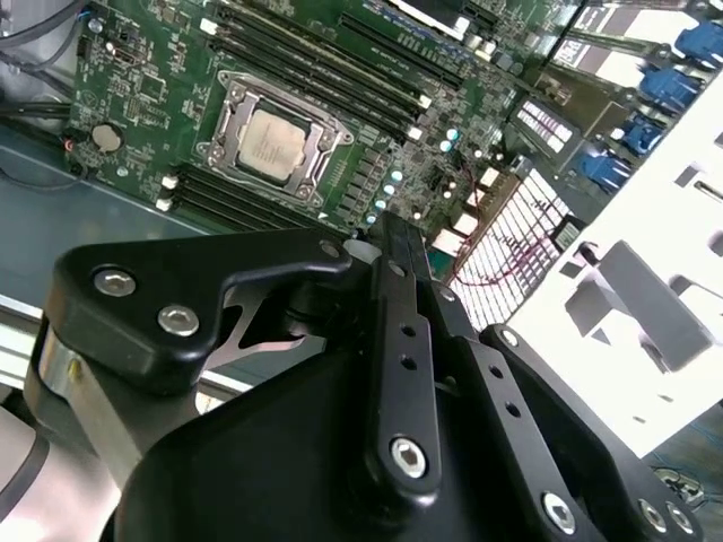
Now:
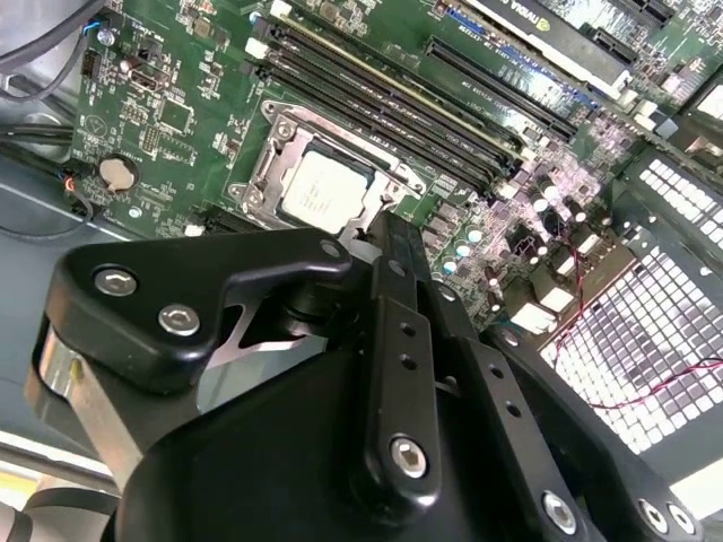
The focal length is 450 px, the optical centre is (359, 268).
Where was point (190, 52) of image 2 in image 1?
[160, 34]
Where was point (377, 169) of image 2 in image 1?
[313, 123]
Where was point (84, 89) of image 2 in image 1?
[79, 69]
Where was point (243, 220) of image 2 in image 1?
[210, 174]
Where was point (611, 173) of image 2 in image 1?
[500, 117]
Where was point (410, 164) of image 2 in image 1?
[339, 118]
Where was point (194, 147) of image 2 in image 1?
[168, 112]
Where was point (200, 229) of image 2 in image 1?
[174, 181]
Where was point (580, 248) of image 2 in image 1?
[481, 181]
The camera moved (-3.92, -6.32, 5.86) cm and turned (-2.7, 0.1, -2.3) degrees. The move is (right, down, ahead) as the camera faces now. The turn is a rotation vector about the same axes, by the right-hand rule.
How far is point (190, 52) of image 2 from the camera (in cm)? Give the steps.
In image 1: (160, 34)
Lens distortion: small
Without the rotation = (160, 34) rotated by (2.7, -0.1, 2.3) degrees = (164, -2)
Parallax in y = -2 - 52 = -54 px
Pixels from centre = -2 - 268 = -270 px
Depth = (focal length * move down - pixels from centre * move ahead) / parallax = (450 * (-6.32) - (-270) * 5.86) / (-54) = (-2844 - (-1582.2)) / (-54) = -1261.8 / (-54) = 23.4 cm
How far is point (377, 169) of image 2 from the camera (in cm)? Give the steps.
In image 1: (313, 123)
Lens distortion: small
Without the rotation = (313, 123) rotated by (2.7, -0.1, 2.3) degrees = (318, 97)
Parallax in y = 97 - 169 = -72 px
Pixels from centre = 97 - 268 = -171 px
Depth = (focal length * move down - pixels from centre * move ahead) / parallax = (450 * (-6.32) - (-171) * 5.86) / (-72) = (-2844 - (-1002.06)) / (-72) = -1841.94 / (-72) = 25.6 cm
